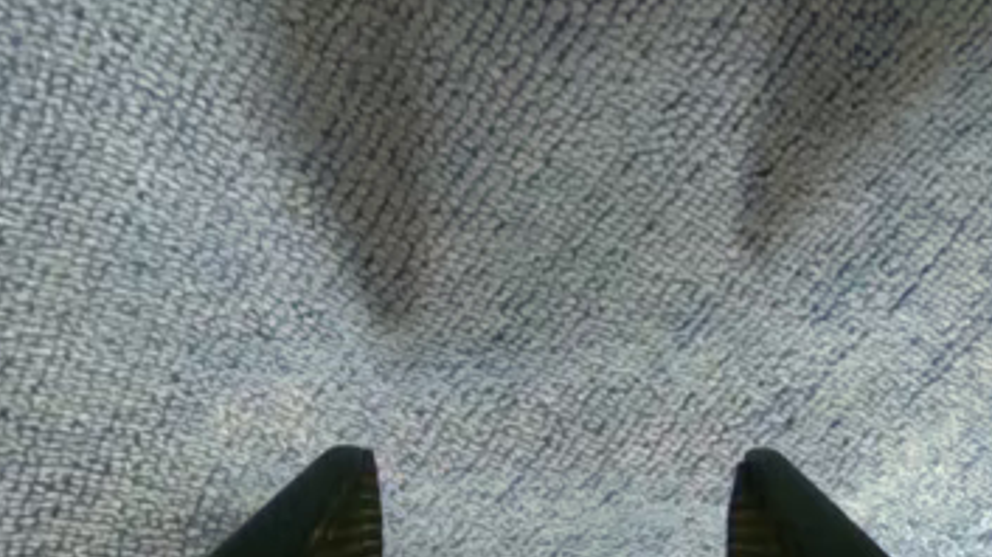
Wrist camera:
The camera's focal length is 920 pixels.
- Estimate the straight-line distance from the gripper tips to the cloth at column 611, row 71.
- Looks like 4.6 cm.
